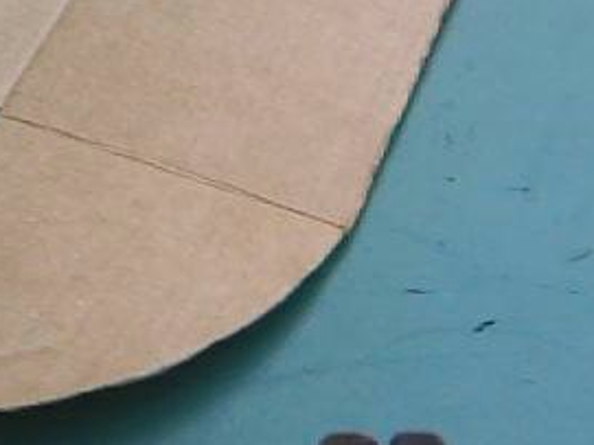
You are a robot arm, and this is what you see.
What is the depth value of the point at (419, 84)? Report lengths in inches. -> Depth: 11.6 inches.
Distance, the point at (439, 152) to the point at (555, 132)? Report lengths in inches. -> It comes to 1.3 inches.
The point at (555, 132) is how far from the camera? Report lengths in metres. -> Close to 0.286 metres.
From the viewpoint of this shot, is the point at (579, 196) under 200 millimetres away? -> Nope.
